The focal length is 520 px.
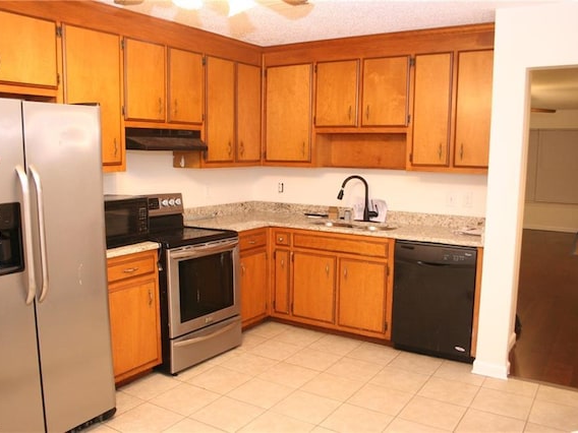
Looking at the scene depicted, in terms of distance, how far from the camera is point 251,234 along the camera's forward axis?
426cm

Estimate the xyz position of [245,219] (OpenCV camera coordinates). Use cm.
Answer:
(-39, 2, 460)

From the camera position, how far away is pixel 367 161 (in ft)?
15.1

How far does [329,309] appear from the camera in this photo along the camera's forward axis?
425 centimetres

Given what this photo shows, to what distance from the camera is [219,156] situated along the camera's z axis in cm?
433

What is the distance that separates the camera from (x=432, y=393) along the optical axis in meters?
3.29

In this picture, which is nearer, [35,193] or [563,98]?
[35,193]

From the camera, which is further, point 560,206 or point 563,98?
point 560,206

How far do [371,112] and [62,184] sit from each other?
2.55m

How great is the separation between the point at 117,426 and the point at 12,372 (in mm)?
714

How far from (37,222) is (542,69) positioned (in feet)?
10.2

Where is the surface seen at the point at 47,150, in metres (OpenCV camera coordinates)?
(-1.16, -0.32, 2.49)

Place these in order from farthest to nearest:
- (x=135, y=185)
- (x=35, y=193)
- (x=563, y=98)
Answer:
(x=563, y=98)
(x=135, y=185)
(x=35, y=193)

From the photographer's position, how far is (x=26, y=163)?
7.89 ft

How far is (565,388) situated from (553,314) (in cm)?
175

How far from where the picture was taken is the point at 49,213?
2.51 m

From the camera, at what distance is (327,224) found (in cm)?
443

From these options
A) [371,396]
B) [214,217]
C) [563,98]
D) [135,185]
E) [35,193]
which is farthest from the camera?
[563,98]

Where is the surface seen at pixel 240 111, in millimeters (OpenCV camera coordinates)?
(-423, -922, 4526)

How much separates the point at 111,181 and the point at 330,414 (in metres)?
2.22

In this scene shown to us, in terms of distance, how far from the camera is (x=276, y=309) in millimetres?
4527

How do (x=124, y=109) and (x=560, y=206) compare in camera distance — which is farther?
(x=560, y=206)

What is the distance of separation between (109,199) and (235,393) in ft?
4.78
